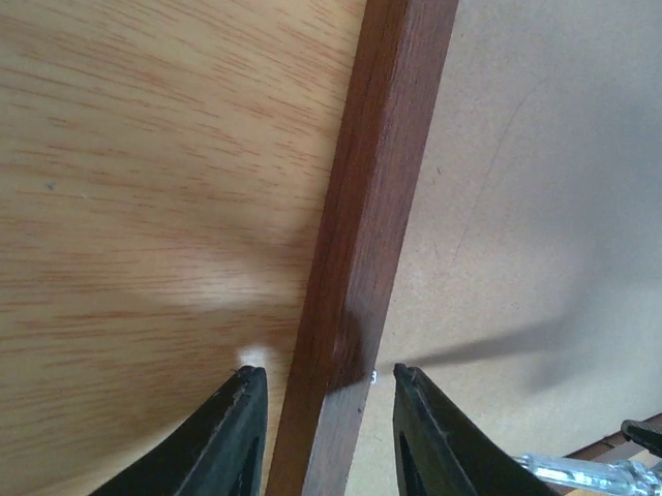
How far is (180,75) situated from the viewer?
0.078 m

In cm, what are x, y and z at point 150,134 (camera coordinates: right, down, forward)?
(-3.4, -2.1, 7.7)

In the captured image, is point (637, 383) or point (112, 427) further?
point (637, 383)

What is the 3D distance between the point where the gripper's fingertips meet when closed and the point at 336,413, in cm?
1.0

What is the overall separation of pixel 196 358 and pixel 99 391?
0.065ft

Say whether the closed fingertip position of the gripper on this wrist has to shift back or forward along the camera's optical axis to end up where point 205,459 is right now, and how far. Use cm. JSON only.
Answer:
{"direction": "back", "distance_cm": 3.8}

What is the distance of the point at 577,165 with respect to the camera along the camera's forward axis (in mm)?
155

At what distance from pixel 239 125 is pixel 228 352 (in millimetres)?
53

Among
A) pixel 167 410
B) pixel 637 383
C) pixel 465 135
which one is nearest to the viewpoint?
pixel 167 410

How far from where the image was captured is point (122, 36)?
0.071m

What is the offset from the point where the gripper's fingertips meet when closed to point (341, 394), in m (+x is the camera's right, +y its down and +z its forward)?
(0.003, 0.003, 0.005)

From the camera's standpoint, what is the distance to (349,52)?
3.83 inches

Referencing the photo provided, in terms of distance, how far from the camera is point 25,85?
0.065 metres

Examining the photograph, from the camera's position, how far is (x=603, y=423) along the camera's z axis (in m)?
0.241

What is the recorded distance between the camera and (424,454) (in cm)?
6.9

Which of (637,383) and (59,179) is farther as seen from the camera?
(637,383)

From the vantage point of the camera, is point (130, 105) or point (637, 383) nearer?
point (130, 105)

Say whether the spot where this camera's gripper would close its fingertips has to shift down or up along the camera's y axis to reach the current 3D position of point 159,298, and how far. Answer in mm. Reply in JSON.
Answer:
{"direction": "up", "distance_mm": 23}

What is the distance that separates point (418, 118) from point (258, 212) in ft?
0.142

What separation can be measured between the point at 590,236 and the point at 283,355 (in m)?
0.147

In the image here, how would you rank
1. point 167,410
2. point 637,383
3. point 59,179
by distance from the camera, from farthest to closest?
1. point 637,383
2. point 167,410
3. point 59,179

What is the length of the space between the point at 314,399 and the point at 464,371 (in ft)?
0.231

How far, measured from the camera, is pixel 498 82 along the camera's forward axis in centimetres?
11.9

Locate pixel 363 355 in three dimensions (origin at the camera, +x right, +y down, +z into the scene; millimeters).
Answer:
(9, 28, 102)

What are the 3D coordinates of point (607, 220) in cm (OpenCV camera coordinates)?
(12.7, -1.1, 18.2)

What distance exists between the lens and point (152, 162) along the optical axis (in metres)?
0.079
